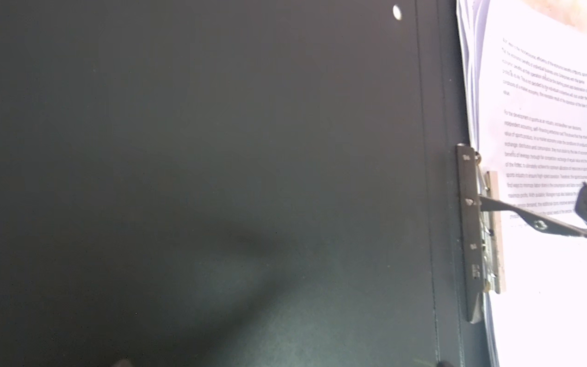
Operator: Give me the depth of the spot at 490,41.
Options: 0.450 metres | 0.218 metres
Robot: 0.218 metres
Operator: Is the spot at 488,190 less than 0.46 metres away from where the picture was taken?
Options: Yes | No
Robot: Yes
Operator: Depth order question: does the spot at 58,149 come after the spot at 473,196 going away from the camera?
Options: No | Yes
Robot: No
Operator: For the log: distance between the spot at 110,53 and the spot at 378,258?
Options: 0.132 metres | 0.084 metres | 0.054 metres
Robot: 0.132 metres
